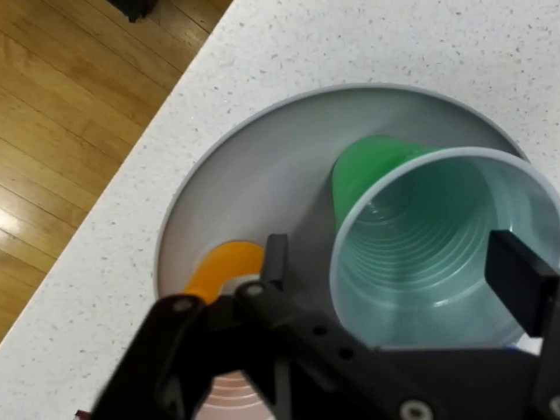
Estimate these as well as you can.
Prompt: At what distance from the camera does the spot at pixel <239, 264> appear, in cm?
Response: 24.6 centimetres

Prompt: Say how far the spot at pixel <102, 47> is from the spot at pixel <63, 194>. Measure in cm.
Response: 40.1 centimetres

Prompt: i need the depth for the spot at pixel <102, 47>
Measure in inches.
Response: 40.6 inches

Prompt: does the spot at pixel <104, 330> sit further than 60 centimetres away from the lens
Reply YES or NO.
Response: NO

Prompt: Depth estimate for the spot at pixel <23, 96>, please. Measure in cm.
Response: 107.2 centimetres

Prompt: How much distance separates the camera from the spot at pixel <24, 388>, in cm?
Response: 32.5 centimetres

